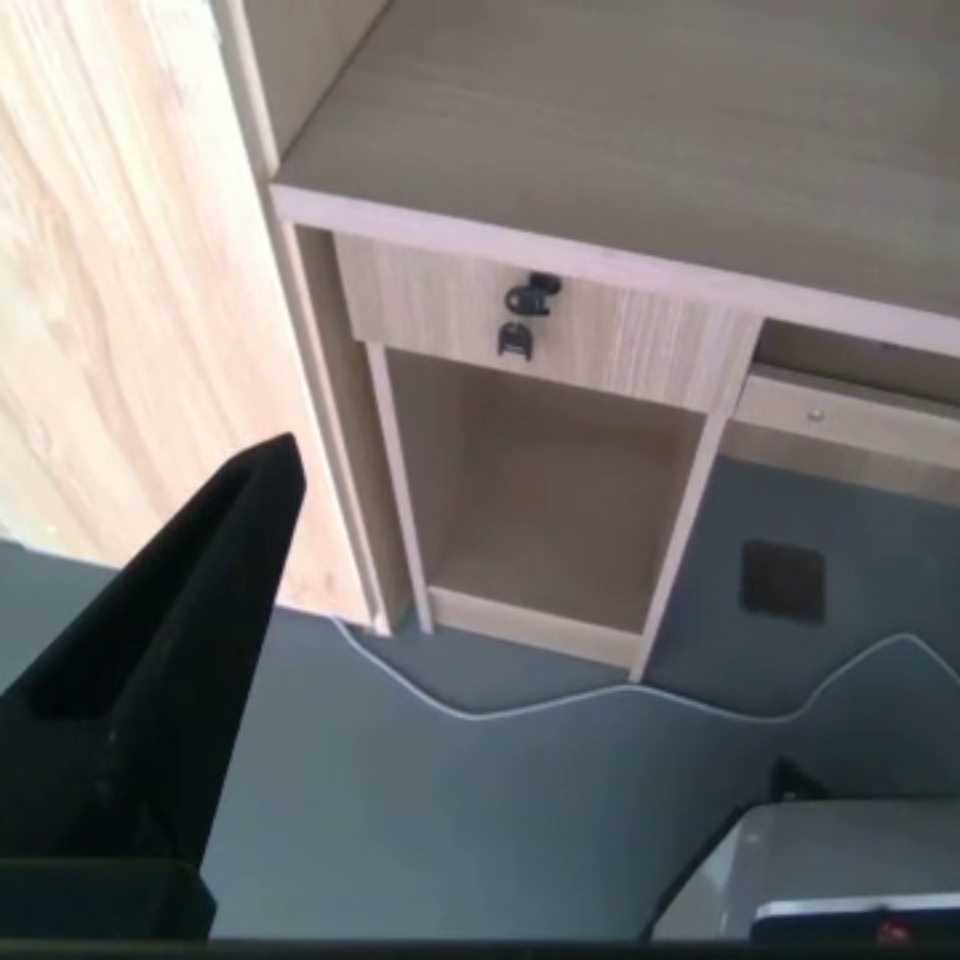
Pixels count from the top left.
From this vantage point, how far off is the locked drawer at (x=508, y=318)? Roughly 58.2 cm.
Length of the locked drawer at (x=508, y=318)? around 27.4 cm
